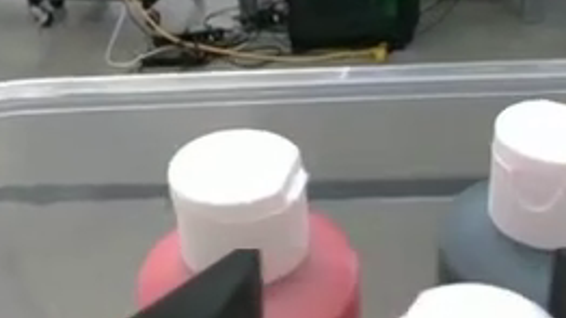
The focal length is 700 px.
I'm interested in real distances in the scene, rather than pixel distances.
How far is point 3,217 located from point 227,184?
121 millimetres

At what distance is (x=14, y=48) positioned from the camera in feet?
9.88

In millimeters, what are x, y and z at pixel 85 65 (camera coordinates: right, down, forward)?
(-757, -360, 2807)

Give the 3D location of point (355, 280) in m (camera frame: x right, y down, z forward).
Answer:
(0.016, 0.026, 0.149)

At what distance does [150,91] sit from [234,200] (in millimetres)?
87

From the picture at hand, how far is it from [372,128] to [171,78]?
6.2cm

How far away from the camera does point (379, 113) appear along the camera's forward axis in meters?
0.21

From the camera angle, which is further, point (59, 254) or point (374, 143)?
point (59, 254)

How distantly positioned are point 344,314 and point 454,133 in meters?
0.09

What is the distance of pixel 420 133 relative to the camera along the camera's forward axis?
0.21 metres

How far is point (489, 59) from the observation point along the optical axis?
2.68 metres

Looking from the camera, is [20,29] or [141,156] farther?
[20,29]

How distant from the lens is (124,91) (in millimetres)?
213

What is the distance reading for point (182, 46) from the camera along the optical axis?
9.452 feet

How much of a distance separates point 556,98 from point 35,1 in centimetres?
335.6

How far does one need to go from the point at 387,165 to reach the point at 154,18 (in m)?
2.99

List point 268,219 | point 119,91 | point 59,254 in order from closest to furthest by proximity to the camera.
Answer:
point 268,219, point 119,91, point 59,254

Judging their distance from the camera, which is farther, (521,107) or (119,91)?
(119,91)

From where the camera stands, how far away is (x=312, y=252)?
0.499ft

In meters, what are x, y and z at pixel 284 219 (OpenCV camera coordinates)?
(0.001, 0.012, 0.141)

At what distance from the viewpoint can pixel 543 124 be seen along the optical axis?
0.463ft

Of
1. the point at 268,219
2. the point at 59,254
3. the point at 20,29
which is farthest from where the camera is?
the point at 20,29

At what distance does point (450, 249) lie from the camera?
151mm
